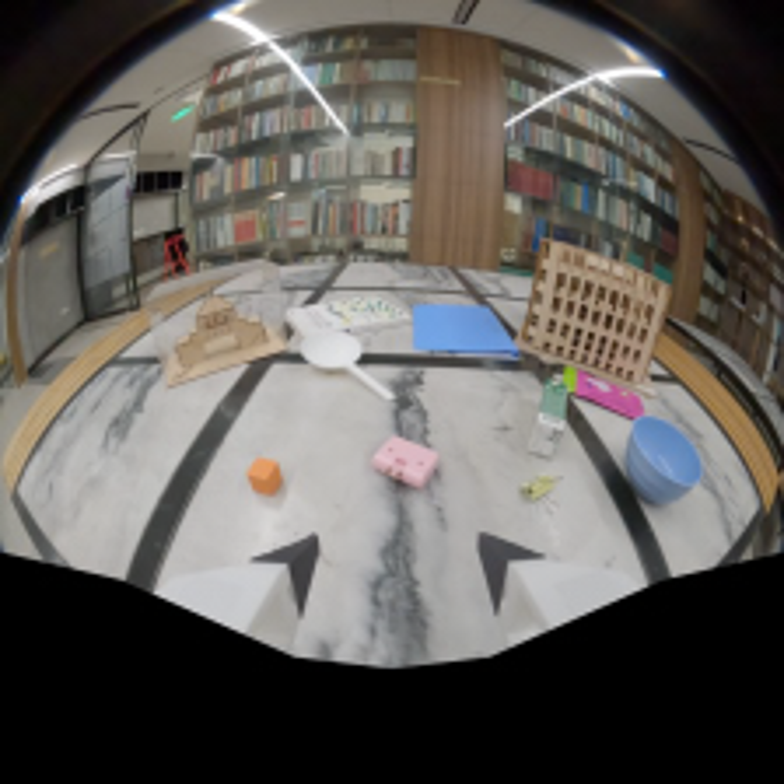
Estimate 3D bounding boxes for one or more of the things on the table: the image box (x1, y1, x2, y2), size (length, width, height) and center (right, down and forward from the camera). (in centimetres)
orange cube: [248, 458, 284, 497]; [3.5, 2.7, 3.1]; [-14.0, 10.0, 31.4] cm
pink cassette-shaped box: [371, 438, 438, 486]; [6.6, 4.8, 2.2]; [1.8, 8.5, 35.1] cm

